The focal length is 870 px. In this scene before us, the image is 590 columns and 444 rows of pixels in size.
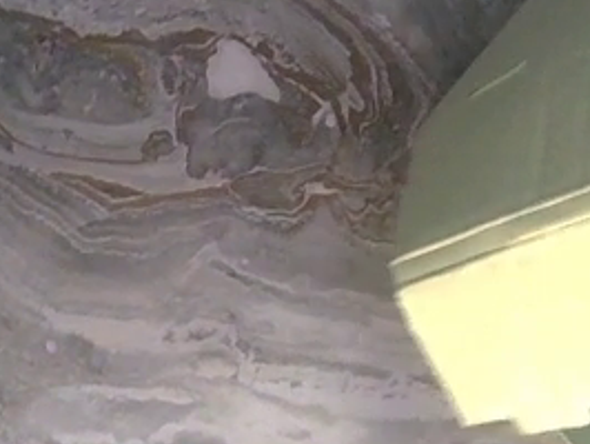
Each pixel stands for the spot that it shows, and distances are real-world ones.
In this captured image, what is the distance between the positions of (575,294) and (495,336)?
20 millimetres

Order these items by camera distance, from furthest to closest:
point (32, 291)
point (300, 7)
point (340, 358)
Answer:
1. point (300, 7)
2. point (340, 358)
3. point (32, 291)

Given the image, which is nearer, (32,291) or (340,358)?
(32,291)

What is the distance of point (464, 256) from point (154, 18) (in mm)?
105

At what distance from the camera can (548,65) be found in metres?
0.199

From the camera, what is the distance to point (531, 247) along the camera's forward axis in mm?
163

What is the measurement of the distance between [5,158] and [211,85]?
59mm

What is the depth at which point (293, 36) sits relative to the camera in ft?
0.809

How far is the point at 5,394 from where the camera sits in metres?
0.176

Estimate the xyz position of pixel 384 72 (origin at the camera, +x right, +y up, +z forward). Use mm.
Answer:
(26, 44, 261)

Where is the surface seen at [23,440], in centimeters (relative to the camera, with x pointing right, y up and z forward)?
(-5.6, -4.5, 17.5)

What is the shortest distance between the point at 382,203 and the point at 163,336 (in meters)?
0.078

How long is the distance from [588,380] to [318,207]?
0.086 meters

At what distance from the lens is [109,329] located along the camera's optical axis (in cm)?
19.2

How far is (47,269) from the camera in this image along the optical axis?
189 millimetres

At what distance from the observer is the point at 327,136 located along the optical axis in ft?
0.792

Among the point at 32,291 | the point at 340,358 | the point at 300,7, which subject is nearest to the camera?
the point at 32,291

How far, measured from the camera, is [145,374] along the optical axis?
193mm

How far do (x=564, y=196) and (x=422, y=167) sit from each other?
62mm

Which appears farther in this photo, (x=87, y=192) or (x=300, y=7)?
(x=300, y=7)

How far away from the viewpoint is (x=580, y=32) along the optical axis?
7.83 inches

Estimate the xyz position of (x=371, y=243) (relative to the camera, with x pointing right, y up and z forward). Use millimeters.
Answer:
(21, -6, 238)

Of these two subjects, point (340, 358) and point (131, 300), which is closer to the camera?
point (131, 300)
